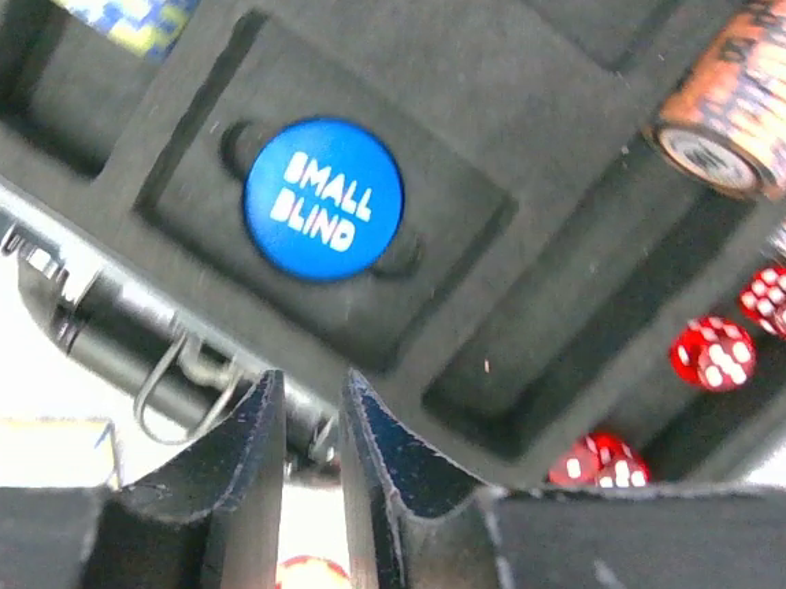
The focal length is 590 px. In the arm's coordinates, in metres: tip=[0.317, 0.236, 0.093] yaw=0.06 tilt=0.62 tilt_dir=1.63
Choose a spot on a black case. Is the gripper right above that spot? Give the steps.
Black case: at (507, 80)
Going straight down, the gripper lands at: (312, 342)
Gap right in the image ~ 0.053 m
Gap up in the image ~ 0.074 m
Image right, in the arm's axes = (cos(yaw), sin(yaw)) = (cos(0.06), sin(0.06)) = (0.998, 0.060)
Image up, in the arm's axes = (-sin(yaw), cos(yaw)) = (-0.060, 0.998)
Move = gap right * image right + gap up * image up = 0.053 * (0.998, 0.060) + 0.074 * (-0.060, 0.998) = (0.048, 0.077) m
Target = tip + move = (0.317, 0.236) + (0.048, 0.077) = (0.365, 0.313) m
Length of the move = sqrt(0.048**2 + 0.077**2) = 0.091 m
Lined up (within 0.02 m)? 0.091 >= 0.02, so no
